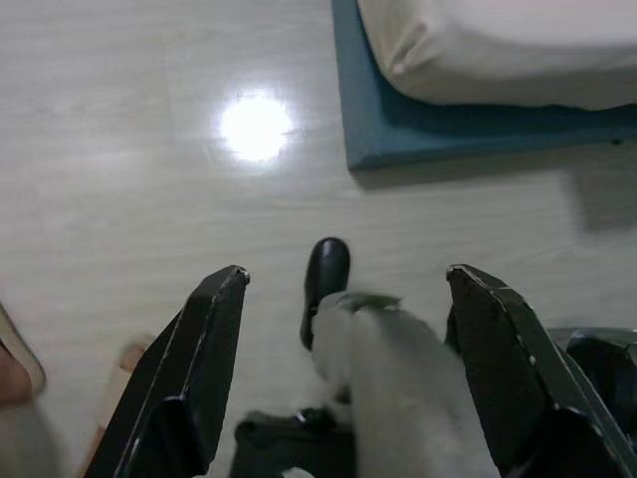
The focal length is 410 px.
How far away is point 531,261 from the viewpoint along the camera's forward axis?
2.284ft

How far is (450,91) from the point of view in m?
0.39

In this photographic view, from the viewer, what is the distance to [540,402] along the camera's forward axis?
6.8cm

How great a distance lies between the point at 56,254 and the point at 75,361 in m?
0.17

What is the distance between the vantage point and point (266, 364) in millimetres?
660

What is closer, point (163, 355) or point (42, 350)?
point (163, 355)

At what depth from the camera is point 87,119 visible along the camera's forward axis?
2.122 ft

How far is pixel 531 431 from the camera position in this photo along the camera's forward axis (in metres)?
0.07

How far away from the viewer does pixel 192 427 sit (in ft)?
0.24

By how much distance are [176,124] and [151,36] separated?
0.15m

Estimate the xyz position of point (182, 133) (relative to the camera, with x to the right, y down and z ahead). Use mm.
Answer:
(-226, -168, 660)

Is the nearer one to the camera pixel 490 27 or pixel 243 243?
pixel 490 27

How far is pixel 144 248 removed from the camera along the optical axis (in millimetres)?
653

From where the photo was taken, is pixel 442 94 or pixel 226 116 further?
pixel 226 116

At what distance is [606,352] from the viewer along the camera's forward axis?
1.177ft

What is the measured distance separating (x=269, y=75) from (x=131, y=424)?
665mm

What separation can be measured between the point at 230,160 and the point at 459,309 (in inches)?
23.82

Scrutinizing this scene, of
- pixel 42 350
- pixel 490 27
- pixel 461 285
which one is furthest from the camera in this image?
pixel 42 350

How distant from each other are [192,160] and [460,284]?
0.62m

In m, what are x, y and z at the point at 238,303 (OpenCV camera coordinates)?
(-0.022, 0.017, 0.106)

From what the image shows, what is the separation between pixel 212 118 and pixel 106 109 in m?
0.17

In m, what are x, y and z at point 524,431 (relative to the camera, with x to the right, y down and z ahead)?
(0.037, 0.035, 0.072)

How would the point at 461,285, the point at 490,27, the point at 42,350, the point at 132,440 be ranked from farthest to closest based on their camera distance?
the point at 42,350, the point at 490,27, the point at 461,285, the point at 132,440
